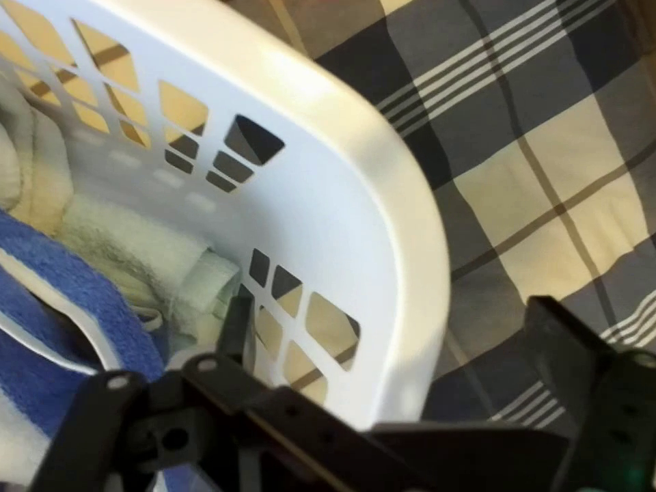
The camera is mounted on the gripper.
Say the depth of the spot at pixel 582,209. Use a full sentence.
In this image, the depth of the spot at pixel 582,209 is roughly 0.497 m.
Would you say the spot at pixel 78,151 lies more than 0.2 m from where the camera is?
Yes.
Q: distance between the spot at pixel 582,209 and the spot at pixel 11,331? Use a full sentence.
Going straight from the spot at pixel 582,209 to the spot at pixel 11,331 covers 0.482 m.
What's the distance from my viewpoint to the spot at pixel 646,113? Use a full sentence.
Seen from the camera, the spot at pixel 646,113 lies at a depth of 0.509 m.
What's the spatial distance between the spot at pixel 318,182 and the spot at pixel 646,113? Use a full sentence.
The spot at pixel 318,182 and the spot at pixel 646,113 sit about 0.446 m from each other.
